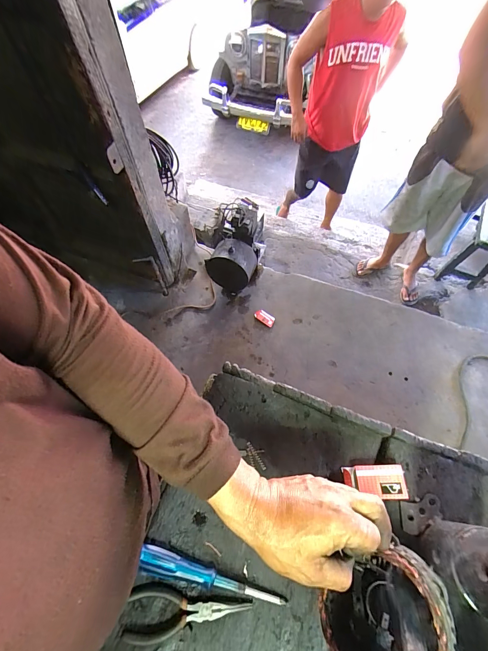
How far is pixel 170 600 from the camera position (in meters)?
0.396

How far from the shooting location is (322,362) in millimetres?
1403

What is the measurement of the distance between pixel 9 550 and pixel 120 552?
3.79 inches

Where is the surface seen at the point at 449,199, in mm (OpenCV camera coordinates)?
(885, -543, 1337)

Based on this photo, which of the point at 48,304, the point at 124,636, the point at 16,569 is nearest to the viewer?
the point at 16,569

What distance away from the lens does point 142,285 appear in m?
1.630

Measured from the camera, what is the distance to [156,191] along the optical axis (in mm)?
1245

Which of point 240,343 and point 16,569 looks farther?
point 240,343

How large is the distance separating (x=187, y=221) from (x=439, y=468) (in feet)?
5.217

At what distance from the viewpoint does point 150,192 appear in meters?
1.221

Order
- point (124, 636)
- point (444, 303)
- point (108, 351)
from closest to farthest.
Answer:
1. point (108, 351)
2. point (124, 636)
3. point (444, 303)

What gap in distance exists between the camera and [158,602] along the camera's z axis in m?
0.393

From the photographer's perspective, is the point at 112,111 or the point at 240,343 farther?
the point at 240,343

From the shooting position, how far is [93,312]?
0.942ft

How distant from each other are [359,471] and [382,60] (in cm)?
219.5

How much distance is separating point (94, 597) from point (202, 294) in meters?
1.418

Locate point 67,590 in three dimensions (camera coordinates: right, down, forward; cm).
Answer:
(-11.7, 17.6, 20.7)

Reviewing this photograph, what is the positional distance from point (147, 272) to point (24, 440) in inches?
56.94

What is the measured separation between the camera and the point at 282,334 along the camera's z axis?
4.875 feet

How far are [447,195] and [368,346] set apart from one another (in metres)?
0.720

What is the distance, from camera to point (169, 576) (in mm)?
388

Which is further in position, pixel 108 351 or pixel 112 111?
pixel 112 111

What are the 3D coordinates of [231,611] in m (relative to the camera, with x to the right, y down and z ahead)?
(-0.015, 0.351, 0.382)
